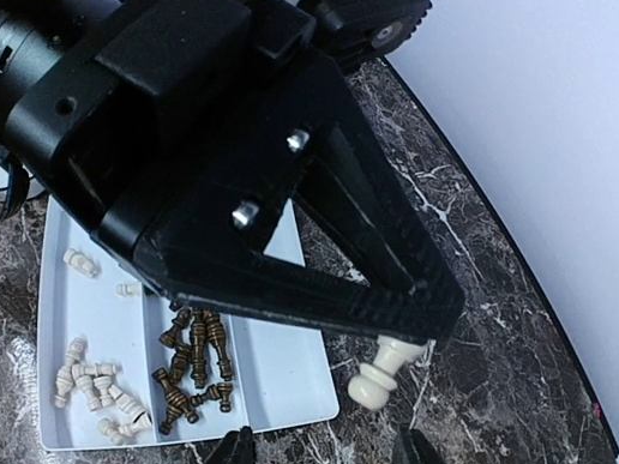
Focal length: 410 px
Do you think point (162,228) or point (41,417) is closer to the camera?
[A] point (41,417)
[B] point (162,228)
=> B
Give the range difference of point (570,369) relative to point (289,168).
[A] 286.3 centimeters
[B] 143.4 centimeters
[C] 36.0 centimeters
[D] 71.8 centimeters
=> C
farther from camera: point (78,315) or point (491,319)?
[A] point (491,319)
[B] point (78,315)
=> A
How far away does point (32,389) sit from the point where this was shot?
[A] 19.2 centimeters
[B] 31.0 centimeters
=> B
